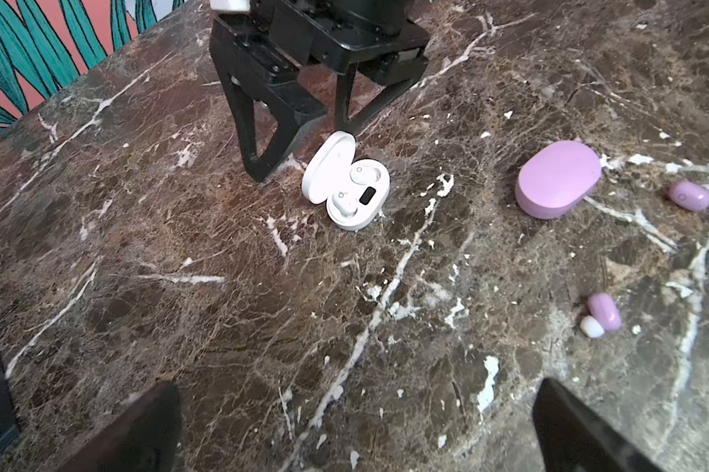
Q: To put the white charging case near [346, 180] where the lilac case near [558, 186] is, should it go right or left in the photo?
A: right
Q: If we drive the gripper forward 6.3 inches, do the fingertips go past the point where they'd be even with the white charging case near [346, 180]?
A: no
